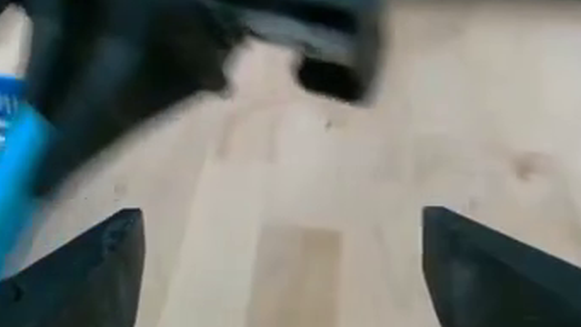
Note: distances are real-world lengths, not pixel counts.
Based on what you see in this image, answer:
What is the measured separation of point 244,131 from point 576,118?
0.233 meters

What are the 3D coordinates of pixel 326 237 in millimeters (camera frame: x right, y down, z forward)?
(20, 44, 339)

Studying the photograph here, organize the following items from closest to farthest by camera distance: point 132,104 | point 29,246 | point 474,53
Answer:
1. point 132,104
2. point 29,246
3. point 474,53

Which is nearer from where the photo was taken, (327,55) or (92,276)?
(92,276)

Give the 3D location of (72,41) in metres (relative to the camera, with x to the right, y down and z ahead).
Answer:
(-0.077, -0.043, 0.185)

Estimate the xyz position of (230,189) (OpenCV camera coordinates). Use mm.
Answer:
(-40, 17, 364)

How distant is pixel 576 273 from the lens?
81 mm

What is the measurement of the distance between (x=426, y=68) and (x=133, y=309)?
388mm

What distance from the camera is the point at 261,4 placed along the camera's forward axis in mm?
172

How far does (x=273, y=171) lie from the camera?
1.229 feet

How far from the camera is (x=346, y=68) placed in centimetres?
19.8

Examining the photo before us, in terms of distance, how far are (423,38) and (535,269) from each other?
0.421 meters

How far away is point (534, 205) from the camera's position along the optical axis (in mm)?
356

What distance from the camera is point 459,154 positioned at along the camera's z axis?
385 mm

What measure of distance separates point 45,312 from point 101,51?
13.3cm

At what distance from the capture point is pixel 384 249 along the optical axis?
1.095 ft

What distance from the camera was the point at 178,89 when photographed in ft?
0.657

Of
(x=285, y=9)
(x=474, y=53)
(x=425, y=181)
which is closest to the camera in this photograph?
(x=285, y=9)

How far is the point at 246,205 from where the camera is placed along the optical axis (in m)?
0.355

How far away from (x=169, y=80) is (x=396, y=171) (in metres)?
0.214

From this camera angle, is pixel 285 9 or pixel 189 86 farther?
pixel 189 86

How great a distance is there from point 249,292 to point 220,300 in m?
0.017

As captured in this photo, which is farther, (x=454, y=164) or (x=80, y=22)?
(x=454, y=164)
